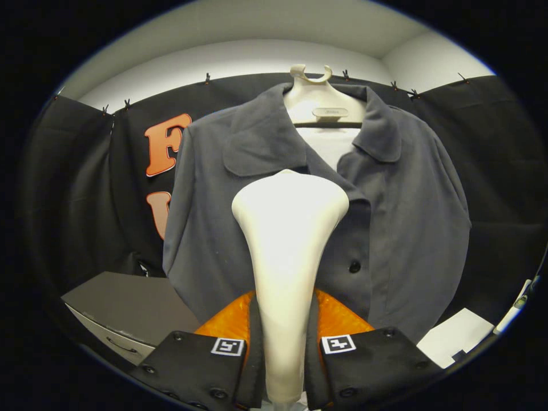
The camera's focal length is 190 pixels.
Query: Check whether the distance from the camera to the spot at pixel <419, 241> exceeds 10 centimeters. (yes/no)
Result: Yes.
Query: quick q: the spot at pixel <242, 337> farther from cam than the spot at pixel <166, 252>? (yes/no)
Result: No.
Query: Report the depth value at the spot at pixel <411, 289>. Report lengths in centimeters. Roughly is fine. Reply in plain English.
Result: Looks like 19 centimeters.
Query: From this vantage point, how far off is the spot at pixel <339, 277>? Report lengths in centimeters. Roughly is fine. Reply in plain English.
Result: That's 19 centimeters.
